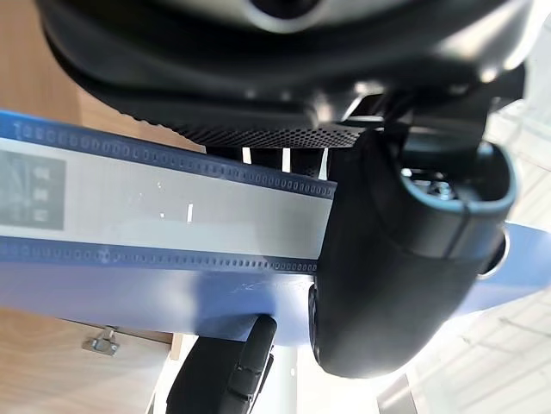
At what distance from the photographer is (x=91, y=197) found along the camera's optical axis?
0.235ft

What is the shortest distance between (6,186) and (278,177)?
7.4cm

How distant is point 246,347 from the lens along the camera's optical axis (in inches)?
5.73

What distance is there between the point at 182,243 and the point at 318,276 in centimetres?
4.5

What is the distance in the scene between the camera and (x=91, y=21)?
0.135ft

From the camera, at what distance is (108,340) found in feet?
1.686

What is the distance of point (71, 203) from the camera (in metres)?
0.071

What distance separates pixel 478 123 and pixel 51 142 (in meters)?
0.097

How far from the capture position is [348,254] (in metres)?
0.065

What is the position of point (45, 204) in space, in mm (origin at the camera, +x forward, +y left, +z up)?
(69, 66, 4)

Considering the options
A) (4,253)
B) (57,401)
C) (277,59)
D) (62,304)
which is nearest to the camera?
(277,59)

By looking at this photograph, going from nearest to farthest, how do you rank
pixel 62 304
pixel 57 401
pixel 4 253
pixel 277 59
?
pixel 277 59, pixel 4 253, pixel 62 304, pixel 57 401

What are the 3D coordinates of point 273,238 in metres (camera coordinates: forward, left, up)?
(0.090, 0.005, -0.006)

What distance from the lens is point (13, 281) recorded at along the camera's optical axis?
81mm

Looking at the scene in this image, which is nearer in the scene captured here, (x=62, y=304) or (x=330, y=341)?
(x=330, y=341)

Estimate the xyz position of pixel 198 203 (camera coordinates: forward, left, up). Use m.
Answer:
(0.081, 0.028, 0.005)

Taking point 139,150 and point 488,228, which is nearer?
point 488,228

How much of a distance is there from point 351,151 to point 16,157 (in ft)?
0.276

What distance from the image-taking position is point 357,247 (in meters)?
0.061

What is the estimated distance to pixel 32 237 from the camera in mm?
70

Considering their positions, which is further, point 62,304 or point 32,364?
point 32,364

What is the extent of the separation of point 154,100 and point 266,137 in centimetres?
3.0
